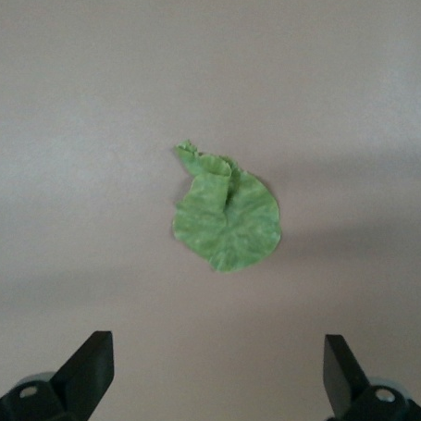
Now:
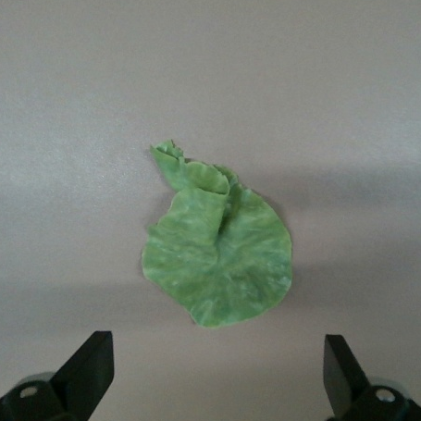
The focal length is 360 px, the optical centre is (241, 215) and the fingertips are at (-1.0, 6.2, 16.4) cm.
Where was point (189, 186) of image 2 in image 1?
[203, 172]
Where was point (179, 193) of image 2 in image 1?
[196, 177]
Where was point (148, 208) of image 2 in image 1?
[175, 190]
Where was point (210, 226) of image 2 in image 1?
[219, 199]
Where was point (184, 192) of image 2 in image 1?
[200, 177]
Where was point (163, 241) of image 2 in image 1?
[187, 212]
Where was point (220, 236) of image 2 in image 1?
[227, 206]
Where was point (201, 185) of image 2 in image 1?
[211, 171]
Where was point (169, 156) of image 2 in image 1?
[187, 152]
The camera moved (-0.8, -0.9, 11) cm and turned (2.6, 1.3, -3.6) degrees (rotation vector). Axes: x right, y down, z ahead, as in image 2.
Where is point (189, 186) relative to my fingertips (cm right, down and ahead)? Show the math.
In image 1: (203, 172)
Lens distortion: small
Corrected for the turn = (203, 172) rotated by (-2.6, -1.3, 3.6) degrees = (197, 186)
Disparity in x = 197 - 189 = 8 px, too small to triangulate
Depth by eye ≈ 26.1 cm
Right of the camera = (x - centre x) × depth / focal length = (189 - 241) × 26.1 / 360 = -3.8 cm
Down from the camera = (y - centre y) × depth / focal length = (186 - 215) × 26.1 / 360 = -2.1 cm
Offset = (right, down, depth) - fingertips = (-3.8, -2.1, 26.1) - (-1.0, 6.2, 16.4) = (-2.8, -8.3, 9.7) cm
Between the fingers? no
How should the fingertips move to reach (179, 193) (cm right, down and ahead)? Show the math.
In image 1: (196, 177)
Lens distortion: small, but the parallax is too slight for a reliable depth
Depth by eye ≈ 25.5 cm
Right of the camera = (x - centre x) × depth / focal length = (179 - 241) × 25.5 / 360 = -4.4 cm
Down from the camera = (y - centre y) × depth / focal length = (193 - 215) × 25.5 / 360 = -1.6 cm
Offset = (right, down, depth) - fingertips = (-4.4, -1.6, 25.5) - (-1.0, 6.2, 16.4) = (-3.4, -7.8, 9.1) cm
Between the fingers? no
